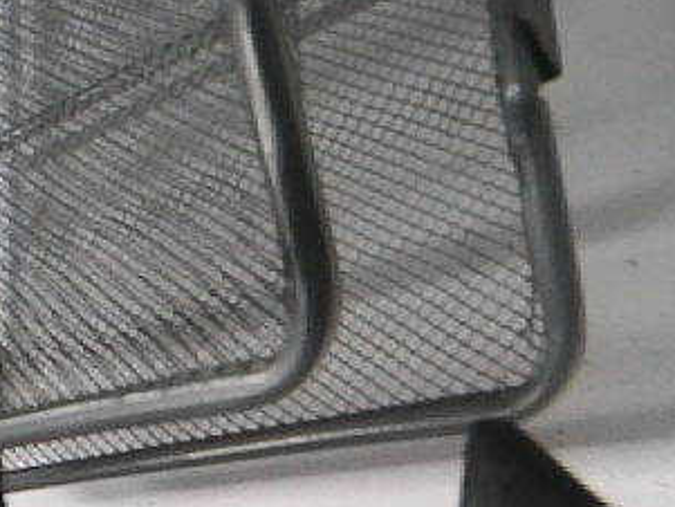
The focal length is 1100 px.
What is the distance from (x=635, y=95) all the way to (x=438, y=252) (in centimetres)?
5.8

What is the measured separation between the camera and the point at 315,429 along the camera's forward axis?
0.758 feet

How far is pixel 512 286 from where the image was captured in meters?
0.257

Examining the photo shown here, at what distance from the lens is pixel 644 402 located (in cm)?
23.3

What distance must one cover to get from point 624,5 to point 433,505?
4.75 inches

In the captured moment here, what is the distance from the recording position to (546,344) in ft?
0.622

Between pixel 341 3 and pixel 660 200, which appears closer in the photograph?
pixel 660 200

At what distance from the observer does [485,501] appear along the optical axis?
0.340ft

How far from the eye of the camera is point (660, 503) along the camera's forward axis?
0.229 metres

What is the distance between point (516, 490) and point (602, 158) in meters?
0.159

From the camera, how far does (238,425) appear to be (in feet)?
0.845

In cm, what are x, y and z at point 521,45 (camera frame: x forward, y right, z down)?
(17.2, 2.8, -3.2)

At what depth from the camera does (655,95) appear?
0.786 ft

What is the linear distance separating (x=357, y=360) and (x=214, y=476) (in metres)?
0.063

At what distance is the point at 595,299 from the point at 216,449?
3.53 inches

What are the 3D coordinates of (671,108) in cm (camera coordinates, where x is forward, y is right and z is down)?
(23.7, 6.8, -3.0)

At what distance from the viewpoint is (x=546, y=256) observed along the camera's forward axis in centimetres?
18.1

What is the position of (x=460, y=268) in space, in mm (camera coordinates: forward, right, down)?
(266, 29, 3)

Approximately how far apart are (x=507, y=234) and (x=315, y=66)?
74 mm
